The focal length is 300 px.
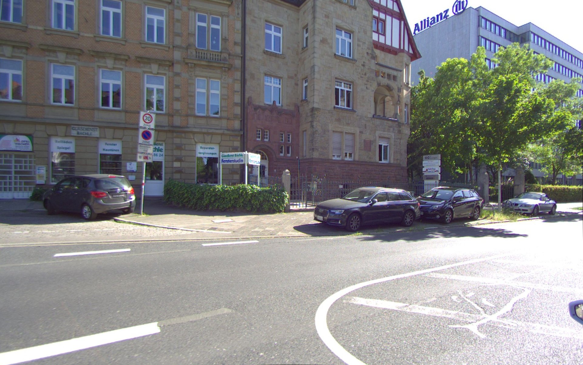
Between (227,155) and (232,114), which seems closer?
(227,155)

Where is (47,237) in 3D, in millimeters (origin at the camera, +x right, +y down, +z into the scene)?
(-6157, 1253, 7471)

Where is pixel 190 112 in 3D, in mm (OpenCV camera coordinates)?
(-6270, -4177, 18163)

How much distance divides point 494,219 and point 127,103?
20.5m

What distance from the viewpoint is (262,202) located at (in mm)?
13807

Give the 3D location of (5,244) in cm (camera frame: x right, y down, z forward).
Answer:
(-632, 125, 656)

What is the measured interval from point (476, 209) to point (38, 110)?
23.4m

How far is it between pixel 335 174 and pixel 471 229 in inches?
435

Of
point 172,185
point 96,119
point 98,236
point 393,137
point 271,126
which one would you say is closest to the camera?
point 98,236

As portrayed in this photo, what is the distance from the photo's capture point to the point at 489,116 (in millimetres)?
15484

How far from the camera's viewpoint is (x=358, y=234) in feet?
30.4

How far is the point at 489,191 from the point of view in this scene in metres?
28.8

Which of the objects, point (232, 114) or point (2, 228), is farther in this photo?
point (232, 114)

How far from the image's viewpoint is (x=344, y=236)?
8681 millimetres

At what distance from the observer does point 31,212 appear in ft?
35.6

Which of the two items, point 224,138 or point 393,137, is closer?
point 224,138

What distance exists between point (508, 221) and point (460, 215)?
1936 mm

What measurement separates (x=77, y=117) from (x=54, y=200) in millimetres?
6624

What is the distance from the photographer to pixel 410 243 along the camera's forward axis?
308 inches

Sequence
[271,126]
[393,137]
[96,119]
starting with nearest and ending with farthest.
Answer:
[96,119], [271,126], [393,137]

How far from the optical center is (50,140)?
16389 millimetres

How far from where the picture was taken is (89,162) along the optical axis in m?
16.8

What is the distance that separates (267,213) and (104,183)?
6.25 m
